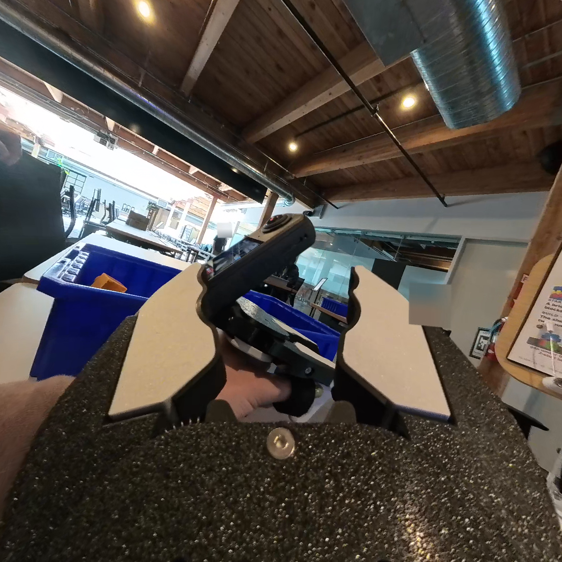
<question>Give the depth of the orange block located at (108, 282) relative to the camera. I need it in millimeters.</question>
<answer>Depth: 358 millimeters.</answer>
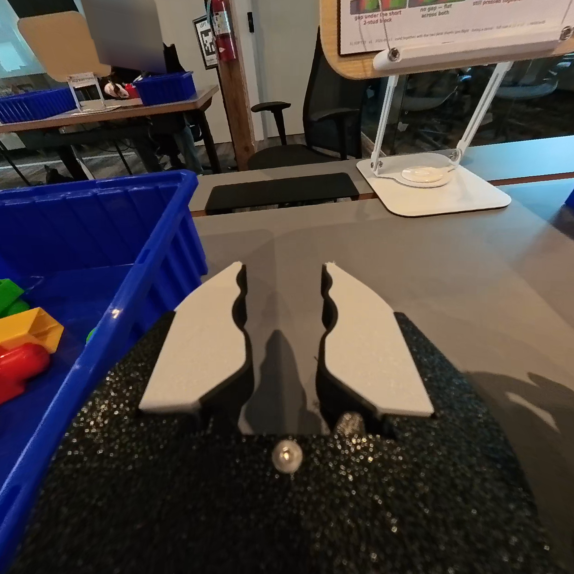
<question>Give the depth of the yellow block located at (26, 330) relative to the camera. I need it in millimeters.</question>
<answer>Depth: 200 millimeters.</answer>
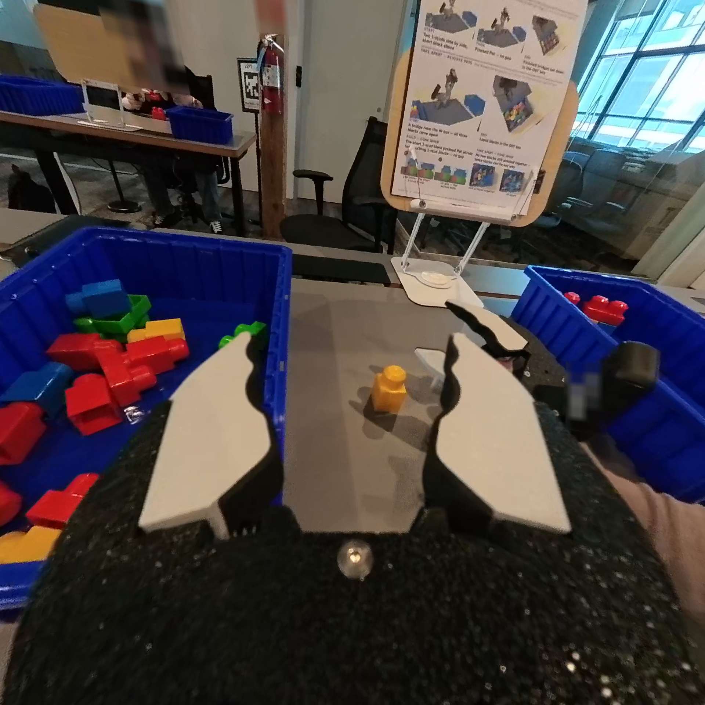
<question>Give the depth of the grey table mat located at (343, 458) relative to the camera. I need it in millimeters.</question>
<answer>Depth: 316 millimeters.</answer>
